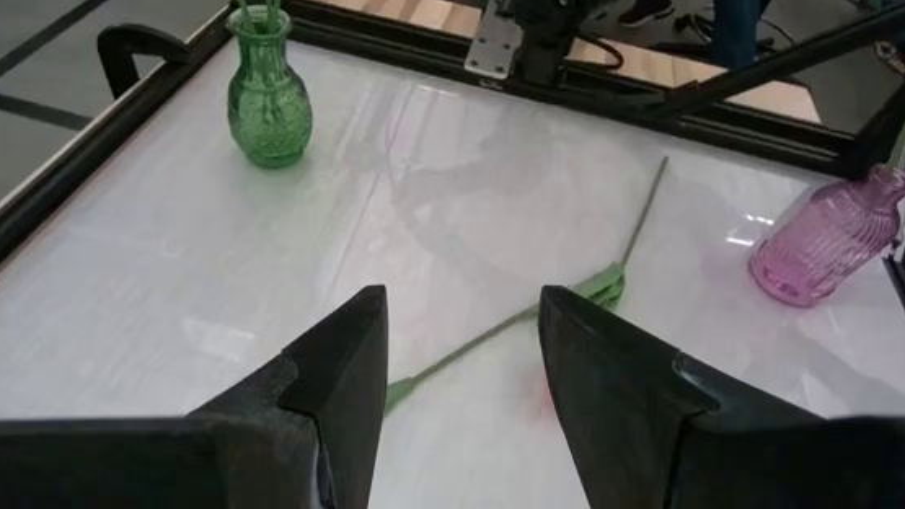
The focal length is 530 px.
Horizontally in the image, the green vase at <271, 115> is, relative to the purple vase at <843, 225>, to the left.
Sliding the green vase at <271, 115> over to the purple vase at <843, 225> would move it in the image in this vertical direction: down.
